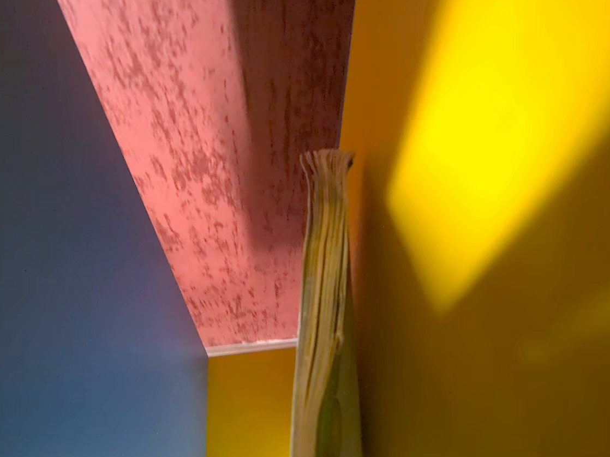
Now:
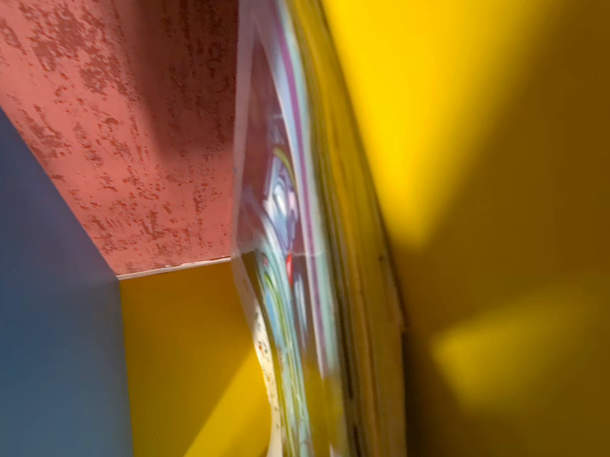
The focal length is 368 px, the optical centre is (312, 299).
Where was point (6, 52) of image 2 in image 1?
[153, 179]
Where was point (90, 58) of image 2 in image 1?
[211, 180]
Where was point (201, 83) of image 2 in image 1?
[293, 195]
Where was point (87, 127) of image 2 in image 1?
[199, 229]
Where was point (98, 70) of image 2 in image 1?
[215, 188]
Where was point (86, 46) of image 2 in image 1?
[210, 173]
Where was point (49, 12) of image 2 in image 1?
[188, 152]
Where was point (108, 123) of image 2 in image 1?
[215, 226]
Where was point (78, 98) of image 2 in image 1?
[197, 208]
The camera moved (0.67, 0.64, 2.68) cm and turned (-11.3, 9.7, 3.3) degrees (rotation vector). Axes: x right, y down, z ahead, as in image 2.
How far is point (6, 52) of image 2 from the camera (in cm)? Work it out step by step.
In image 1: (153, 179)
Lens distortion: small, but non-square pixels can throw off triangulation
Depth by eye ≈ 25.4 cm
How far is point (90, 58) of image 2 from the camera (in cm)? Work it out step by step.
In image 1: (211, 180)
Lens distortion: small, but non-square pixels can throw off triangulation
Depth by eye ≈ 27.4 cm
